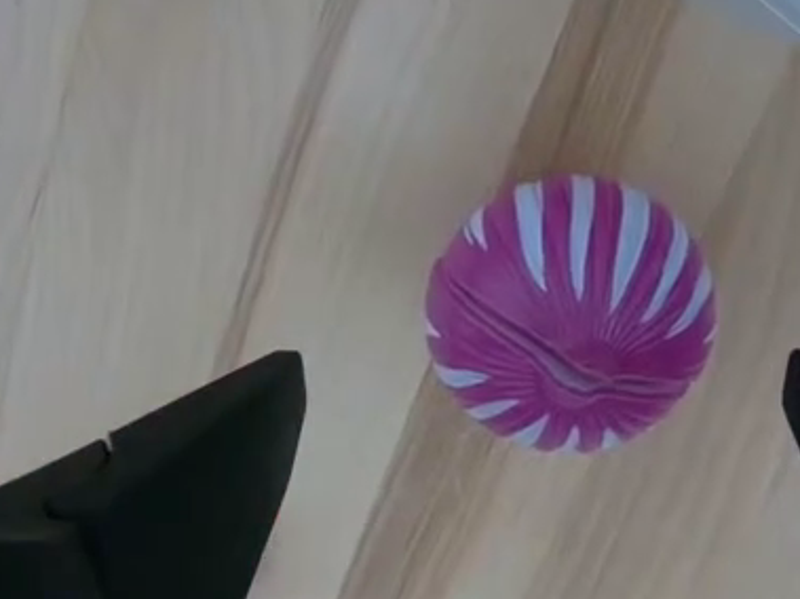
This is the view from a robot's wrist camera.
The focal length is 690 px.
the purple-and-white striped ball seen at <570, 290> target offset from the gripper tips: right by 0.2 inches, up by 0.4 inches, forward by 0.7 inches
